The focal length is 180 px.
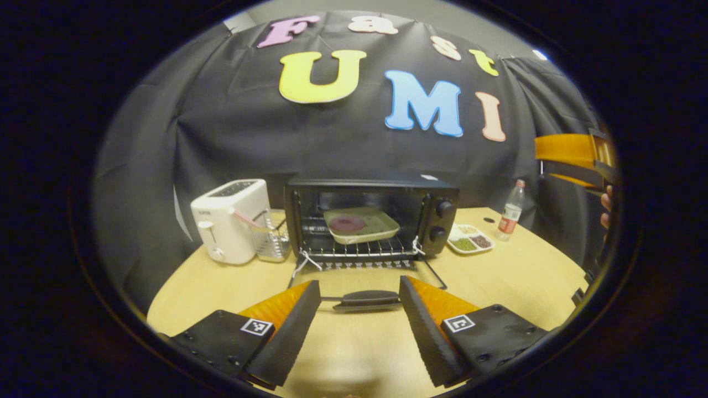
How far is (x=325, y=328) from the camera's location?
0.669 feet

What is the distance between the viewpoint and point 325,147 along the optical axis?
0.59 meters

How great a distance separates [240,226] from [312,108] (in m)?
0.49

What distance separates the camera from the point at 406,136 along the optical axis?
608mm

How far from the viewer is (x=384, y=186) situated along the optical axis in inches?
12.60

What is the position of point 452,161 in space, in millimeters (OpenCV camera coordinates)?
(415, -191, 648)

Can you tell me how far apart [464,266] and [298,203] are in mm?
417

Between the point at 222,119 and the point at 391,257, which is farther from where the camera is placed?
the point at 222,119

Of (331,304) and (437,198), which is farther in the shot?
(437,198)

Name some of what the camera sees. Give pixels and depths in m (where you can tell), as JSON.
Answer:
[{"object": "clear bottle", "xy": [509, 213]}, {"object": "small white divided dish", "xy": [470, 239], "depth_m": 0.436}, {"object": "door handle", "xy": [367, 298], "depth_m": 0.241}, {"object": "pale squarish tray", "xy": [363, 225], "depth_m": 0.409}, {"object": "clear holder", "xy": [271, 241]}, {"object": "wire rack", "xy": [359, 249]}]

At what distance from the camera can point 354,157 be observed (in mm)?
617

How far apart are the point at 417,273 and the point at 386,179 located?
0.799 feet

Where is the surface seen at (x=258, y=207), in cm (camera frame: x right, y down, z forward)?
(-25.3, 1.8, 41.9)

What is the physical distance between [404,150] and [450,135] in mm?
236

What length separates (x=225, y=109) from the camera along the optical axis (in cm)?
47.7

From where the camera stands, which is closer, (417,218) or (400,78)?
(417,218)

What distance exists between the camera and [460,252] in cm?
38.7

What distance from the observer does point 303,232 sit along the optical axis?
37.8 cm
